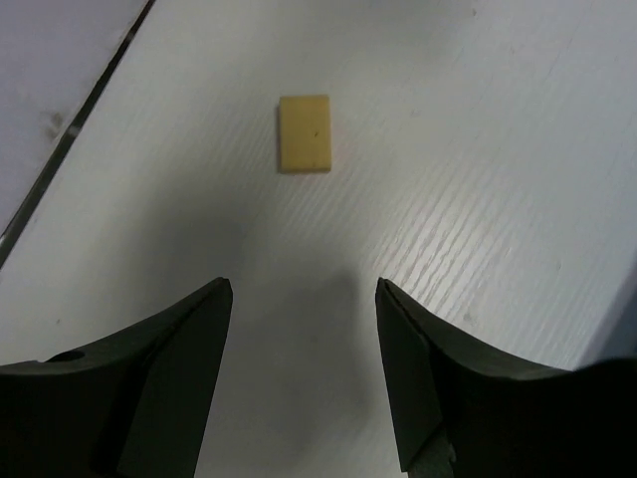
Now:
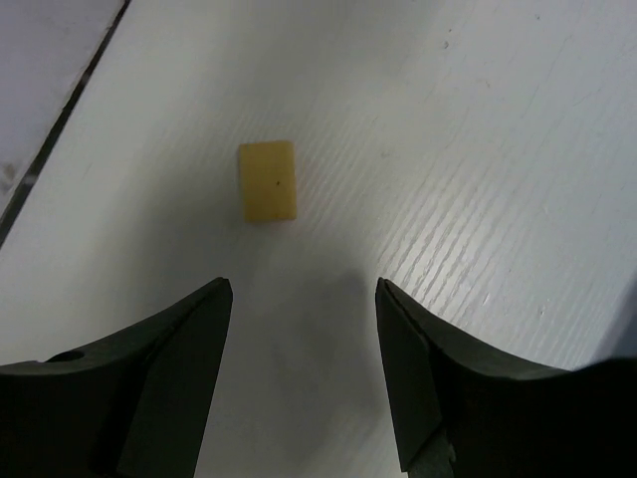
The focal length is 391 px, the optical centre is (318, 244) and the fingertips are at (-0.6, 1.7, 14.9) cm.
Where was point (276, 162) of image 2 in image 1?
[314, 115]
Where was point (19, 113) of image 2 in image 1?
[68, 64]
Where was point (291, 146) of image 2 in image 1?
[327, 101]
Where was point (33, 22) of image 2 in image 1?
out of view
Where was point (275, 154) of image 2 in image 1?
[313, 107]
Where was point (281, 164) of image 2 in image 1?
[319, 116]
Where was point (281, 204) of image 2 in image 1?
[318, 154]
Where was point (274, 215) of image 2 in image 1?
[311, 164]
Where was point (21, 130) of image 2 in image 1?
[69, 81]
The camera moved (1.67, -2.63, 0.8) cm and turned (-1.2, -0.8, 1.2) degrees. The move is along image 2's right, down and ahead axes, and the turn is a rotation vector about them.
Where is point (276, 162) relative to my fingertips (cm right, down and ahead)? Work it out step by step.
Match in image 1: (314, 115)
Lens distortion: small
Without the rotation = (314, 115) rotated by (1.2, 0.8, -1.2) degrees = (317, 106)
Parallax in y = 106 - 162 = -56 px
Pixels from centre = 106 - 244 = -138 px
Depth = (focal length * move down - pixels from centre * move ahead) / parallax = (391 * (-2.63) - (-138) * 0.8) / (-56) = (-1028.33 - (-110.4)) / (-56) = -917.93 / (-56) = 16.4 cm
Right of the camera = (x - centre x) * depth / focal length = (276 - 318) * 16.4 / 391 = -1.8 cm
Down from the camera = (y - centre y) * depth / focal length = (162 - 244) * 16.4 / 391 = -3.4 cm
Offset = (right, down, depth) - fingertips = (-1.8, -3.4, 16.4) - (-0.6, 1.7, 14.9) = (-1.2, -5.1, 1.5) cm
Between the fingers? no
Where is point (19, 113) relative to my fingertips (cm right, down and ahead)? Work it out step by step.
Match in image 1: (68, 64)
Lens distortion: small
Without the rotation = (68, 64) rotated by (1.2, 0.8, -1.2) degrees = (69, 61)
Parallax in y = 61 - 113 = -52 px
Pixels from centre = 61 - 244 = -183 px
Depth = (focal length * move down - pixels from centre * move ahead) / parallax = (391 * (-2.63) - (-183) * 0.8) / (-52) = (-1028.33 - (-146.4)) / (-52) = -881.93 / (-52) = 17.0 cm
Right of the camera ≈ -13.2 cm
Down from the camera ≈ -5.8 cm
Offset = (right, down, depth) - fingertips = (-13.2, -5.8, 17.0) - (-0.6, 1.7, 14.9) = (-12.6, -7.5, 2.1) cm
Between the fingers? no
